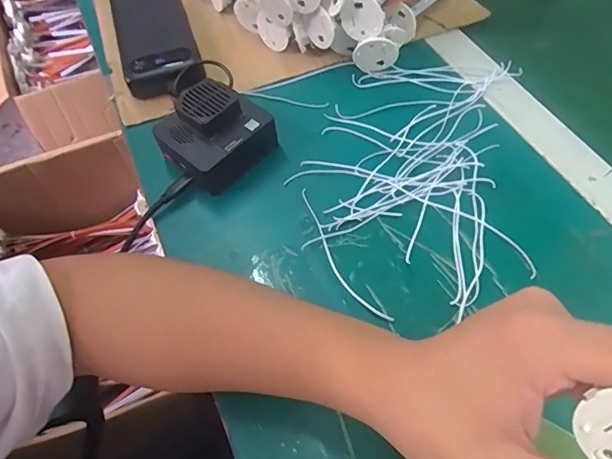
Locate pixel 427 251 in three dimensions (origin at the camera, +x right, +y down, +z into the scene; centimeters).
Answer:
(8.7, 1.6, 34.5)

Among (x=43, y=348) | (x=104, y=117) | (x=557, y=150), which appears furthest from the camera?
(x=104, y=117)

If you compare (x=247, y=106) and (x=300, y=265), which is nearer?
(x=300, y=265)

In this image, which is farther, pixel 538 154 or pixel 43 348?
pixel 538 154

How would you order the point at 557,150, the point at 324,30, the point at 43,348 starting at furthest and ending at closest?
1. the point at 324,30
2. the point at 557,150
3. the point at 43,348

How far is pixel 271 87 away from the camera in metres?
0.456

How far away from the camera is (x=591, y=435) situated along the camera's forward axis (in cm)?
16.8

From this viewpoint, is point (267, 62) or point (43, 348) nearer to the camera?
point (43, 348)

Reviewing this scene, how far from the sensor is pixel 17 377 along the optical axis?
0.258 metres

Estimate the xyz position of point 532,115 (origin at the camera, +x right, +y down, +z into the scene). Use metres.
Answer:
(0.191, -0.096, 0.407)

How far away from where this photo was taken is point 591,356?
0.161 m

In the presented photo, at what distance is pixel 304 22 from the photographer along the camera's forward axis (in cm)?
44.8

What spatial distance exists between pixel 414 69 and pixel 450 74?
3.3cm

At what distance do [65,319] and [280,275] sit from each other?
0.138 metres

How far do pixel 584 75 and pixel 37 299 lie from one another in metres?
0.482

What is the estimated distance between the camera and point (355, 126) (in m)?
0.417

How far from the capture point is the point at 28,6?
1.515m

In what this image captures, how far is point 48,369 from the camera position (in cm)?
27.1

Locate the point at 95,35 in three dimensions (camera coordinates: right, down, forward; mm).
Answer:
(-220, -202, 500)

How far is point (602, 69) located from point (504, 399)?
1.341ft

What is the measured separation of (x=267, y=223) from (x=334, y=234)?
0.173 ft

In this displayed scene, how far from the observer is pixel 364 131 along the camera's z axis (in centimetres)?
41.4

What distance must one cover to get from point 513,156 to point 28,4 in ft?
5.510
